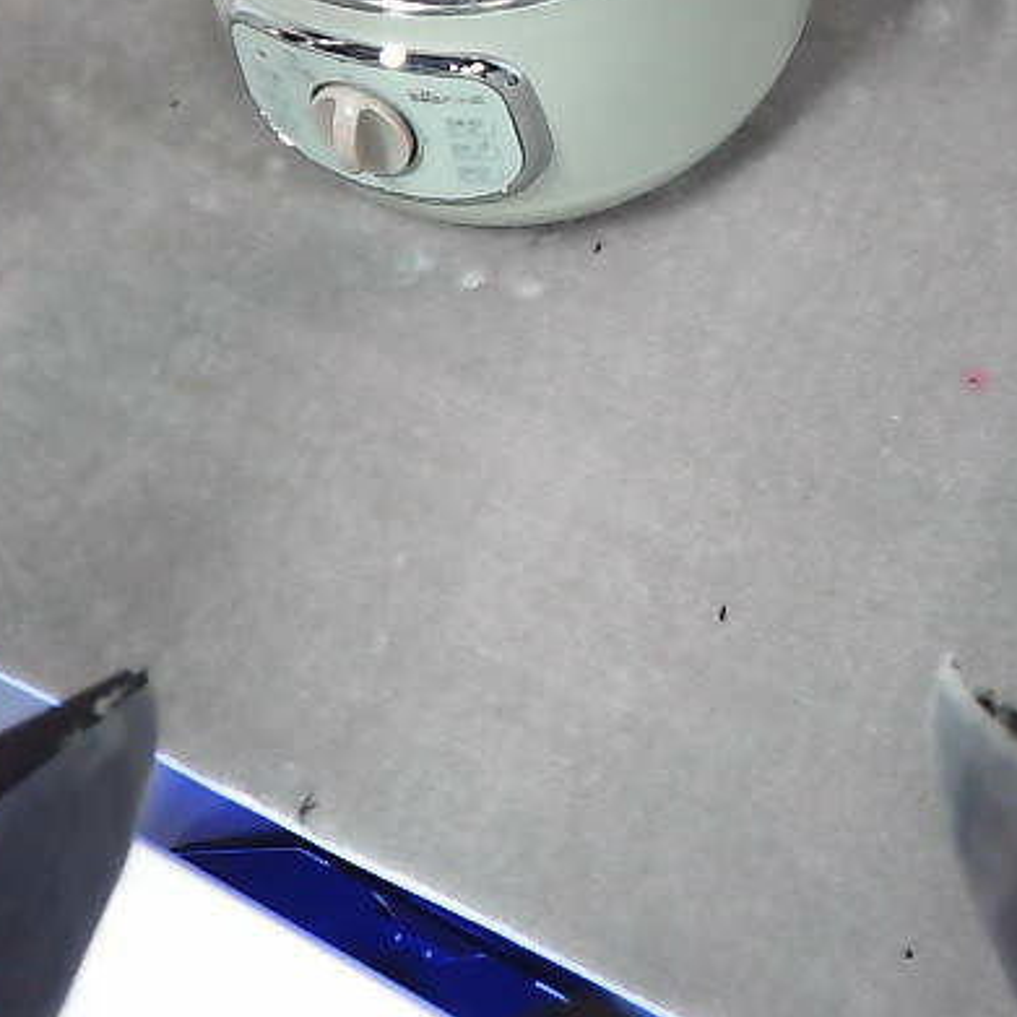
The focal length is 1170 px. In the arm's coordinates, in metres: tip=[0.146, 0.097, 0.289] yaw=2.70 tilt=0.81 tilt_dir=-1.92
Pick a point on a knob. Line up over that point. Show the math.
Knob: pixel (373, 141)
Where the gripper would land: (640, 913)
Offset right in the picture ≈ -0.087 m
Offset up in the picture ≈ 0.249 m
Picture right, in the arm's axes = (cos(yaw), sin(yaw)) = (cos(2.70), sin(2.70)) = (-0.904, 0.427)
Picture up, in the arm's axes = (-sin(yaw), cos(yaw)) = (-0.427, -0.904)
Move = offset right × picture right + offset up × picture up = -0.087 × (-0.904, 0.427) + 0.249 × (-0.427, -0.904) = (-0.028, -0.262) m
New position = tip + move = (0.146, 0.097) + (-0.028, -0.262) = (0.118, -0.165) m
Length of the move = √((-0.028)² + (-0.262)²) = 0.263 m
Lined up before the move (within 0.02 m)? 0.263 ≥ 0.02, so no
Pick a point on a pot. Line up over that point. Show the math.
Pot: pixel (539, 94)
Where the gripper would land: (640, 913)
Offset right in the picture ≈ -0.025 m
Offset up in the picture ≈ 0.252 m
Picture right, in the arm's axes = (cos(yaw), sin(yaw)) = (cos(2.70), sin(2.70)) = (-0.904, 0.427)
Picture up, in the arm's axes = (-sin(yaw), cos(yaw)) = (-0.427, -0.904)
Move = offset right × picture right + offset up × picture up = -0.025 × (-0.904, 0.427) + 0.252 × (-0.427, -0.904) = (-0.085, -0.238) m
New position = tip + move = (0.146, 0.097) + (-0.085, -0.238) = (0.061, -0.141) m
Length of the move = √((-0.085)² + (-0.238)²) = 0.253 m
Lined up before the move (within 0.02 m)? 0.253 ≥ 0.02, so no
